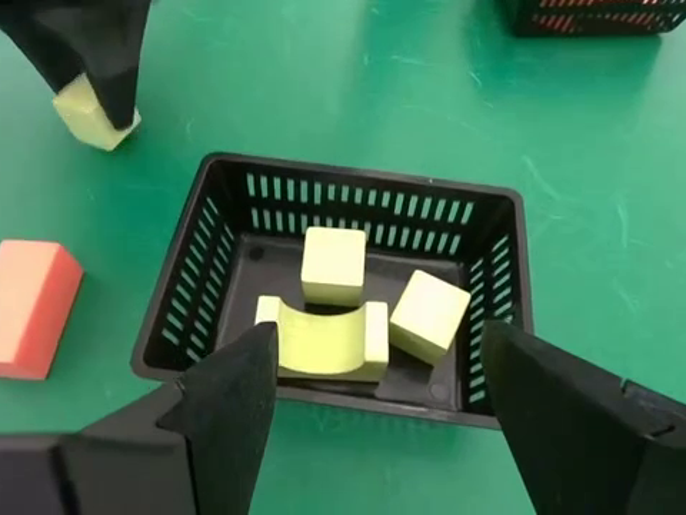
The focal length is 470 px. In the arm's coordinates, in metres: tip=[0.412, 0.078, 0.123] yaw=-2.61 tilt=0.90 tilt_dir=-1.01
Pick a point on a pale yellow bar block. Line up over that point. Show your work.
Pale yellow bar block: at (335, 349)
Where the gripper would land: (373, 411)
Gap right in the image ≈ -0.015 m
Gap up in the image ≈ 0.034 m
Image right, in the arm's axes = (cos(yaw), sin(yaw)) = (cos(-2.61), sin(-2.61)) = (-0.862, -0.507)
Image up, in the arm's axes = (-sin(yaw), cos(yaw)) = (0.507, -0.862)
Move = gap right * image right + gap up * image up = -0.015 * (-0.862, -0.507) + 0.034 * (0.507, -0.862) = (0.030, -0.022) m
Target = tip + move = (0.412, 0.078) + (0.030, -0.022) = (0.442, 0.056) m
Distance to move = sqrt(0.030^2 + (-0.022)^2) = 0.037 m
Lined up to begin with (within 0.02 m)? 0.037 >= 0.02, so no
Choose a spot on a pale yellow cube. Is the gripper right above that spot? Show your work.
Pale yellow cube: at (77, 106)
Where the gripper would land: (373, 411)
Gap right in the image ≈ -0.154 m
Gap up in the image ≈ 0.162 m
Image right, in the arm's axes = (cos(yaw), sin(yaw)) = (cos(-2.61), sin(-2.61)) = (-0.862, -0.507)
Image up, in the arm's axes = (-sin(yaw), cos(yaw)) = (0.507, -0.862)
Move = gap right * image right + gap up * image up = -0.154 * (-0.862, -0.507) + 0.162 * (0.507, -0.862) = (0.215, -0.062) m
Target = tip + move = (0.412, 0.078) + (0.215, -0.062) = (0.627, 0.016) m
Distance to move = sqrt(0.215^2 + (-0.062)^2) = 0.224 m
Lined up (within 0.02 m)? 0.224 >= 0.02, so no
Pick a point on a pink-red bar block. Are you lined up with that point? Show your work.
Pink-red bar block: at (7, 341)
Where the gripper would land: (373, 411)
Gap right in the image ≈ -0.155 m
Gap up in the image ≈ 0.032 m
Image right, in the arm's axes = (cos(yaw), sin(yaw)) = (cos(-2.61), sin(-2.61)) = (-0.862, -0.507)
Image up, in the arm's axes = (-sin(yaw), cos(yaw)) = (0.507, -0.862)
Move = gap right * image right + gap up * image up = -0.155 * (-0.862, -0.507) + 0.032 * (0.507, -0.862) = (0.150, 0.051) m
Target = tip + move = (0.412, 0.078) + (0.150, 0.051) = (0.562, 0.129) m
Distance to move = sqrt(0.150^2 + 0.051^2) = 0.158 m
Lined up (within 0.02 m)? 0.158 >= 0.02, so no
